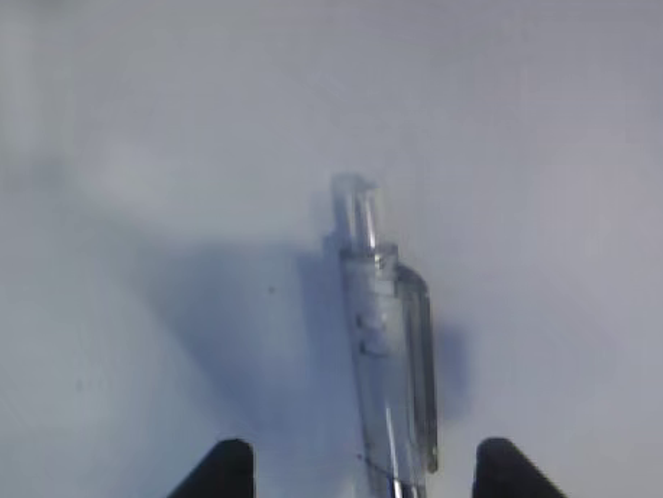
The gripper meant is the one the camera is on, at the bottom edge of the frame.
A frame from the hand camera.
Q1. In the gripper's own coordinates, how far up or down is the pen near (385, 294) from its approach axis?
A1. up: 3.0 cm

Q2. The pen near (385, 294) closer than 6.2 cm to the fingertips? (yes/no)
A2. yes

